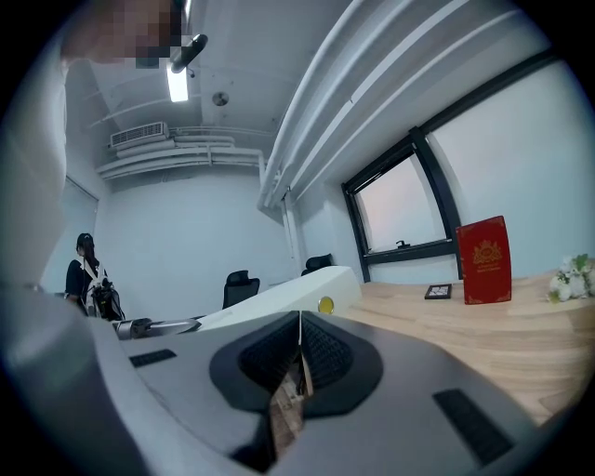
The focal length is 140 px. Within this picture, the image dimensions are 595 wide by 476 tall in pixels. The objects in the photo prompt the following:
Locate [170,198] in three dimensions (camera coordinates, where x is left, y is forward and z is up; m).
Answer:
(2.069, 1.745, 0.636)

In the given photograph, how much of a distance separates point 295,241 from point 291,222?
260mm

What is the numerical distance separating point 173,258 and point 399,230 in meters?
2.77

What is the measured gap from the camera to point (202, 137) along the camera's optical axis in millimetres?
1598

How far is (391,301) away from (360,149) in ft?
3.77

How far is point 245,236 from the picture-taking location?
211.1cm

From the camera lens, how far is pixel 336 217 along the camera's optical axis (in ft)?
4.64

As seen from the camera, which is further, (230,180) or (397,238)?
(230,180)

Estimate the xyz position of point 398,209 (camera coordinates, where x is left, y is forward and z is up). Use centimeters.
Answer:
(-86.1, 106.2, 24.7)

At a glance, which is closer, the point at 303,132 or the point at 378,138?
the point at 378,138

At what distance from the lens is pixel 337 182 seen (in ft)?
4.92

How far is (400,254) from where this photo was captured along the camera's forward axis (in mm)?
1046

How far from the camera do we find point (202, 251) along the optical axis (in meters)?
1.81

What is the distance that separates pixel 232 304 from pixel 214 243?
0.98 meters

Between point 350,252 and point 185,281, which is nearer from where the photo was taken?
point 350,252

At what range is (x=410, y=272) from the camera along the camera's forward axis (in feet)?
3.23

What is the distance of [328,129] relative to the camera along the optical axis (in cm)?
104.1
